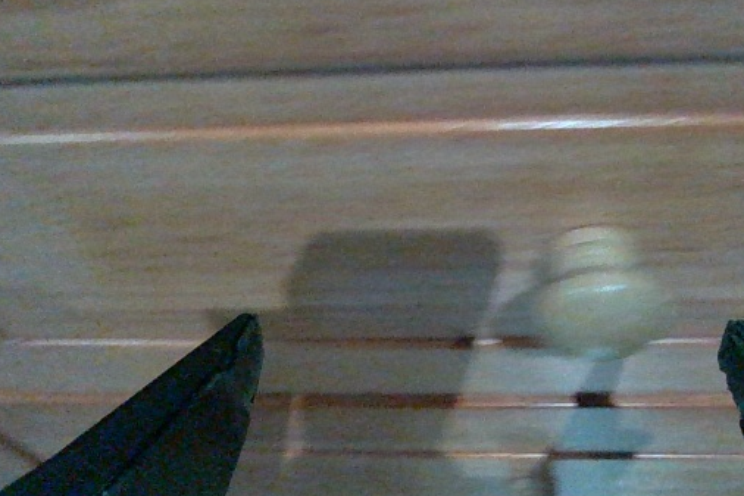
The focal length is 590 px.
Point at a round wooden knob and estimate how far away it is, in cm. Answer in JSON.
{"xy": [600, 308], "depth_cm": 10.4}
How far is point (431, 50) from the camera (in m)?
0.082
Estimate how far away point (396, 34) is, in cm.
8.1
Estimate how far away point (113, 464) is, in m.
0.066
